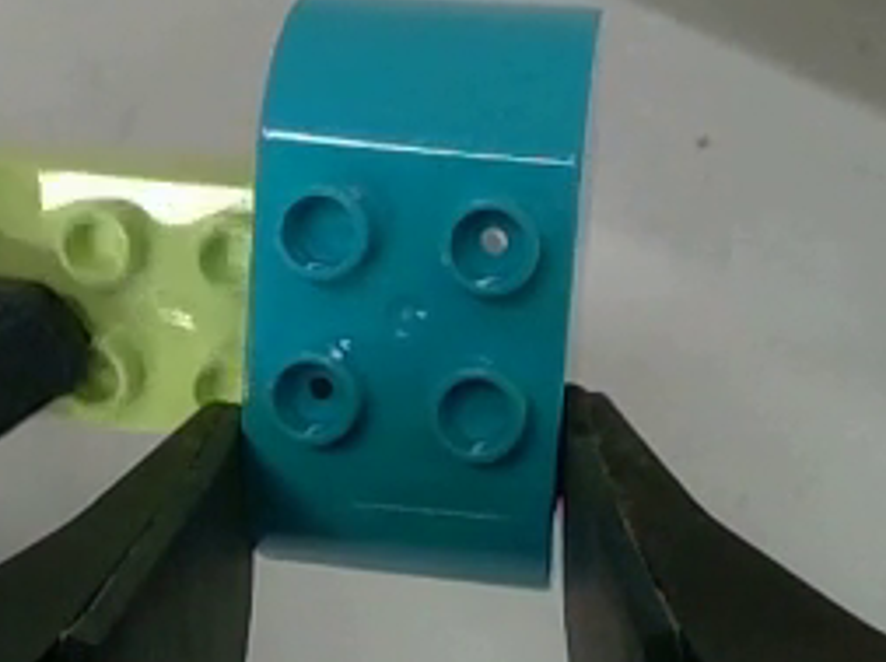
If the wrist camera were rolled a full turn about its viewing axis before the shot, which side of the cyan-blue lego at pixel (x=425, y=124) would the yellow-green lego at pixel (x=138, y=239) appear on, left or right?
left
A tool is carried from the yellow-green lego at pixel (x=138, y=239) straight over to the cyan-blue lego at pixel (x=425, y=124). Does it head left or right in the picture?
right
